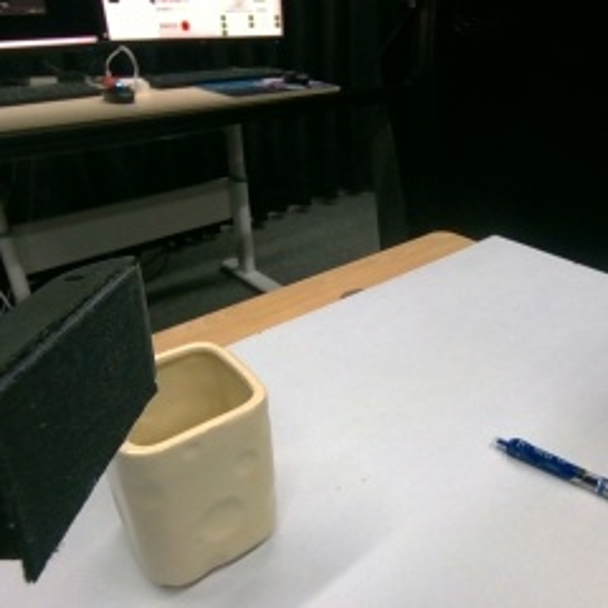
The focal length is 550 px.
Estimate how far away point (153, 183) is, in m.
2.04
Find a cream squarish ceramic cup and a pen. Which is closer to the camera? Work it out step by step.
Cream squarish ceramic cup: at (191, 475), depth ~ 27.3 cm
Pen: at (520, 449), depth ~ 39.9 cm
Compare the depths: 27.3 < 39.9
Closer to the camera: cream squarish ceramic cup
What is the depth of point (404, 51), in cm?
159.5
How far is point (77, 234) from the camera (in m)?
1.64
